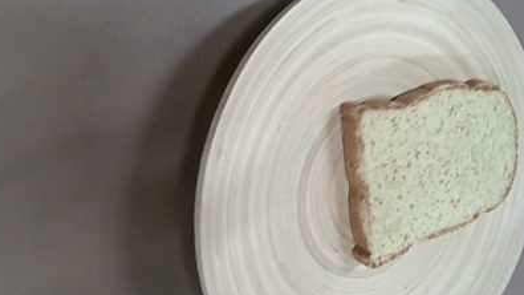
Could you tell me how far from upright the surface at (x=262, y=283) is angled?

70 degrees.

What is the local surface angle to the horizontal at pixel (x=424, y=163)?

7 degrees.

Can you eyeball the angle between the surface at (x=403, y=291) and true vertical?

76 degrees.

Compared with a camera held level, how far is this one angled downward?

58 degrees.

